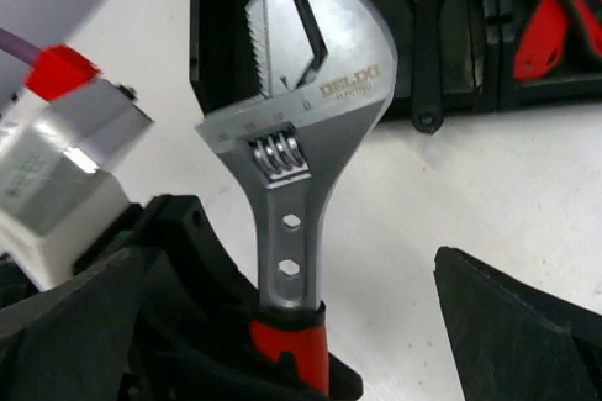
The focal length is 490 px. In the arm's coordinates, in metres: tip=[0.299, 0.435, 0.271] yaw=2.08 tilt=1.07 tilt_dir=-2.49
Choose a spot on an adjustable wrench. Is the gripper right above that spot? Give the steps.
Adjustable wrench: at (285, 141)
Where the gripper would land: (312, 266)
Error right in the picture: about -0.001 m
Error up in the picture: about 0.039 m
Picture right, in the arm's axes = (cos(yaw), sin(yaw)) = (cos(2.08), sin(2.08)) = (-0.487, 0.873)
Picture up, in the arm's axes = (-sin(yaw), cos(yaw)) = (-0.873, -0.487)
Move = error right * picture right + error up * picture up = -0.001 * (-0.487, 0.873) + 0.039 * (-0.873, -0.487) = (-0.034, -0.020) m
Goal = tip + move = (0.299, 0.435) + (-0.034, -0.020) = (0.265, 0.415) m
Distance to move = sqrt((-0.034)^2 + (-0.020)^2) = 0.039 m
Lined up (within 0.02 m)? 0.039 >= 0.02, so no
